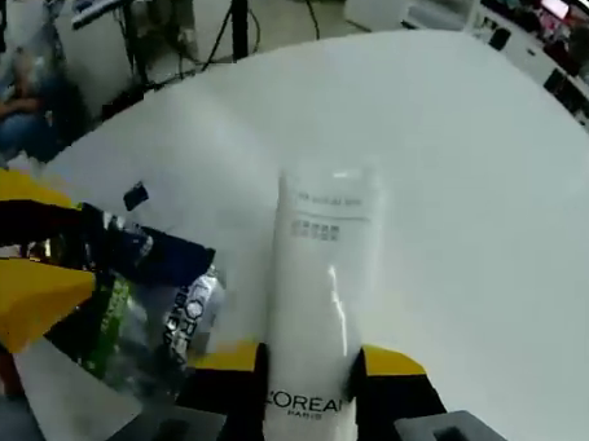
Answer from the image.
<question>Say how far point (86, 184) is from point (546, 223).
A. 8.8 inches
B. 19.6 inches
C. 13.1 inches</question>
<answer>B</answer>
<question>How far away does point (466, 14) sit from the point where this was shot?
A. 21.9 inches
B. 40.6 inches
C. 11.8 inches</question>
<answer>B</answer>
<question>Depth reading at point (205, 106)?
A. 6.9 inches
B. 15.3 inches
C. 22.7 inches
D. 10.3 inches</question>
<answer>D</answer>
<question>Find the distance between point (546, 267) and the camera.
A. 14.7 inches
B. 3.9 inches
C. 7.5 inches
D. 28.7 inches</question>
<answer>C</answer>
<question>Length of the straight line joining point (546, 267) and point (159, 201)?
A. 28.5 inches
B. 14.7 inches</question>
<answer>B</answer>
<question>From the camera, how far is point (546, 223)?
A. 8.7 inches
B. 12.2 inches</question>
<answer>A</answer>
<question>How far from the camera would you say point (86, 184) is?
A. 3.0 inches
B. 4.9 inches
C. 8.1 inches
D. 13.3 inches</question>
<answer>C</answer>
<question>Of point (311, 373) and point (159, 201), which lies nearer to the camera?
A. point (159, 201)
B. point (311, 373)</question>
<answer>B</answer>
